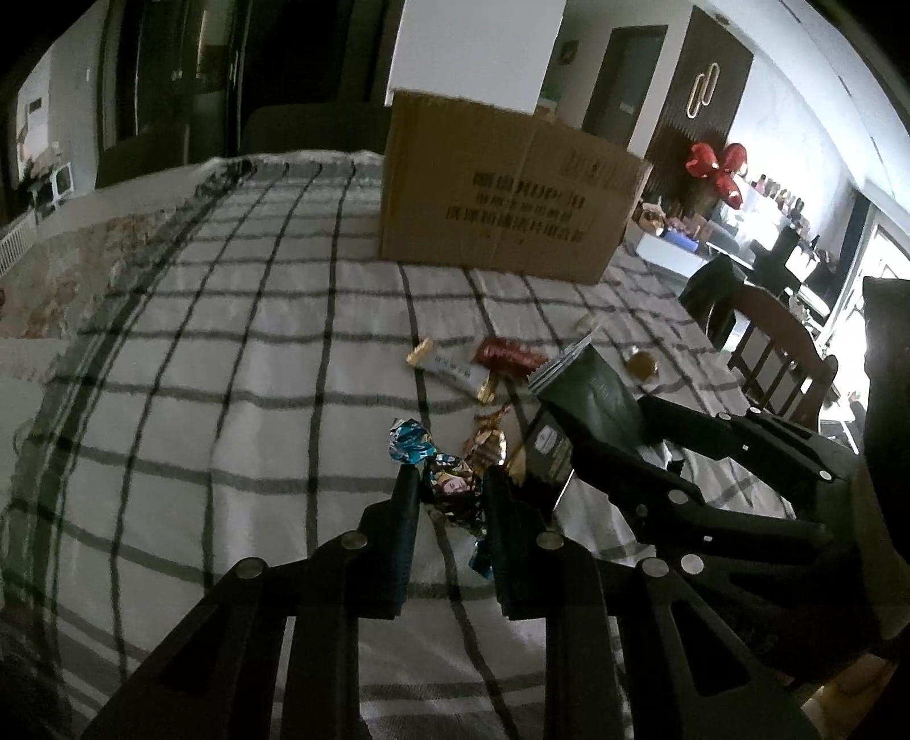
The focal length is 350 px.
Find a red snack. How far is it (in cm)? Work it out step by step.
Pixel: (510, 358)
Edge pixels: (503, 374), (519, 341)
Apparent span = √((519 − 503)² + (374 − 341)²) = 37 px
Actual span ≈ 2.4 cm
Depth = focal length × actual span / apparent span = 350 × 2.4 / 37 = 22.7 cm
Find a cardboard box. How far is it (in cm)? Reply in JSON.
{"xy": [482, 186], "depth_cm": 24.4}
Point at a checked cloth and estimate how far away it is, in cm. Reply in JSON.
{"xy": [213, 422], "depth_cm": 16.2}
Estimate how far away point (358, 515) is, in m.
0.150
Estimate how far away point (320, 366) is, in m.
0.203
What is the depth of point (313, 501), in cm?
15.0
